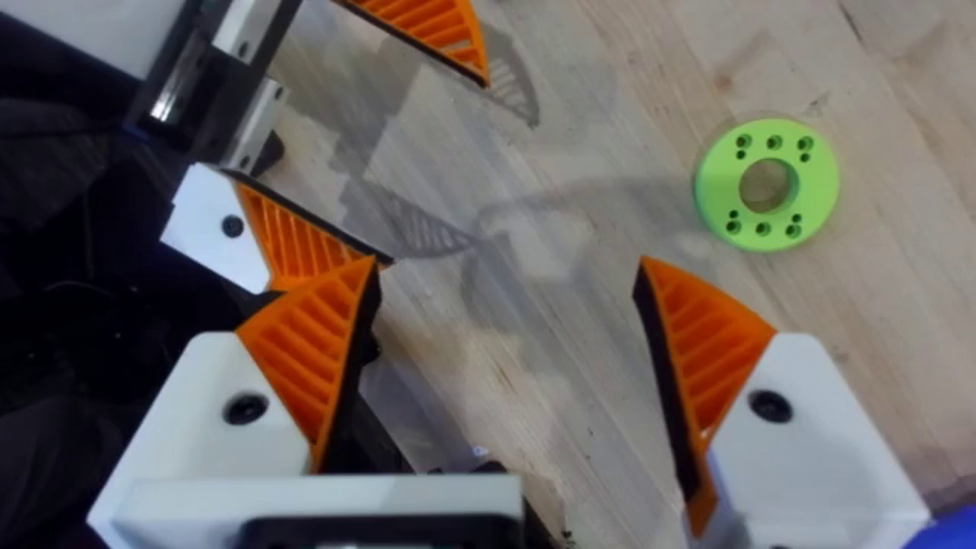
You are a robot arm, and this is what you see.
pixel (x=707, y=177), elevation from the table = 1.9 centimetres
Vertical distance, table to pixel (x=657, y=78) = 0.0 centimetres
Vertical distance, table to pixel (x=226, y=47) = 20.1 centimetres
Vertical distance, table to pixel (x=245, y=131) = 16.1 centimetres
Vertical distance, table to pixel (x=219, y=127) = 17.9 centimetres
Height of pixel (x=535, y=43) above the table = 0.0 centimetres
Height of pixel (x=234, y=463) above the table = 35.4 centimetres
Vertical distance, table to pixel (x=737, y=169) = 2.0 centimetres
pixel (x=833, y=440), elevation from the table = 33.7 centimetres
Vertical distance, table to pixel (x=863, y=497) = 34.6 centimetres
